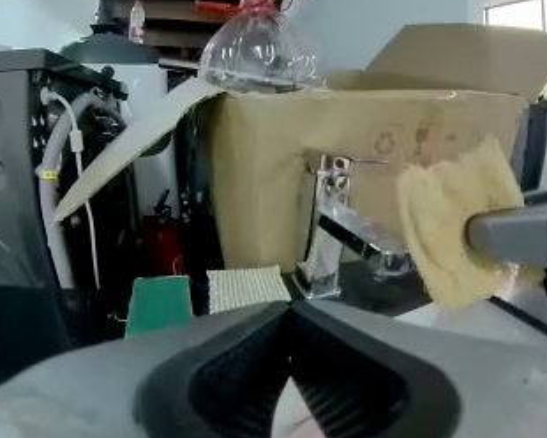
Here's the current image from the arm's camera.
<question>i need the depth for the yellow sponge located at [454, 221]
1) 28 centimeters 2) 14 centimeters</question>
<answer>2</answer>
<question>i need the depth for the spot at [491, 85]
1) 69 centimeters 2) 42 centimeters</question>
<answer>2</answer>
<question>i need the depth for the spot at [249, 212]
1) 22 centimeters 2) 50 centimeters 3) 33 centimeters</question>
<answer>3</answer>
<question>i need the depth for the spot at [74, 117]
1) 65 centimeters 2) 20 centimeters 3) 12 centimeters 4) 37 centimeters</question>
<answer>4</answer>
